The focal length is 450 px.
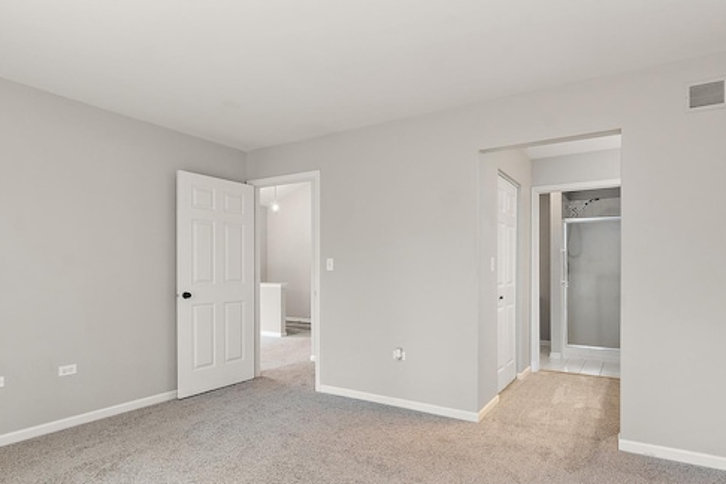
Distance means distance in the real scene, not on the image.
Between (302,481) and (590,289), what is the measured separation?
16.6 ft

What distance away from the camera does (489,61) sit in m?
2.84

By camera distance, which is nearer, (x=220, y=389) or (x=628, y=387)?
(x=628, y=387)

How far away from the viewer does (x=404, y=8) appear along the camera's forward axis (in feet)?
7.53

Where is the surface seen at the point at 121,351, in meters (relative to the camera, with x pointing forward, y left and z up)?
(3.74, 2.02, -0.93)

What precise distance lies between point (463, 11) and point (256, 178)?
3.09 meters

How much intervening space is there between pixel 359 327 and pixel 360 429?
101 cm

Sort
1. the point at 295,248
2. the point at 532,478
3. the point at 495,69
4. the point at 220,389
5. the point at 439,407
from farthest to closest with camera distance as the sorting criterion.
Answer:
the point at 295,248, the point at 220,389, the point at 439,407, the point at 495,69, the point at 532,478

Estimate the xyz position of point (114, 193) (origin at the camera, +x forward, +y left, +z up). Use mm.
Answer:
(3766, 2044, 387)

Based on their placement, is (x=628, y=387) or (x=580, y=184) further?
(x=580, y=184)

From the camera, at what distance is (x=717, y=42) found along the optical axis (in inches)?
101

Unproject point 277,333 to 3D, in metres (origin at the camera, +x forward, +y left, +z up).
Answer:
(7.92, 1.53, -1.66)

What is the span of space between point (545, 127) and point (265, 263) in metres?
8.30

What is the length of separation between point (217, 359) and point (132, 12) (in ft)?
10.2

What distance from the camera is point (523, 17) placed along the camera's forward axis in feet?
7.73

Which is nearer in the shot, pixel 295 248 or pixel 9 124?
pixel 9 124

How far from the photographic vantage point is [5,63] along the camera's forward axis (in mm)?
2932

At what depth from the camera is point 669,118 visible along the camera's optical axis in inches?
109

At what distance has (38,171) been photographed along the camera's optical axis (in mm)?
3304

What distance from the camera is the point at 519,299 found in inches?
186

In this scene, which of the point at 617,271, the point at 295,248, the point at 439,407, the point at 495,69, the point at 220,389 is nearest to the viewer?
the point at 495,69

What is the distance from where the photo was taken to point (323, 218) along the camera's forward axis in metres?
4.30

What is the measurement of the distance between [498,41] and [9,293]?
3.54 meters
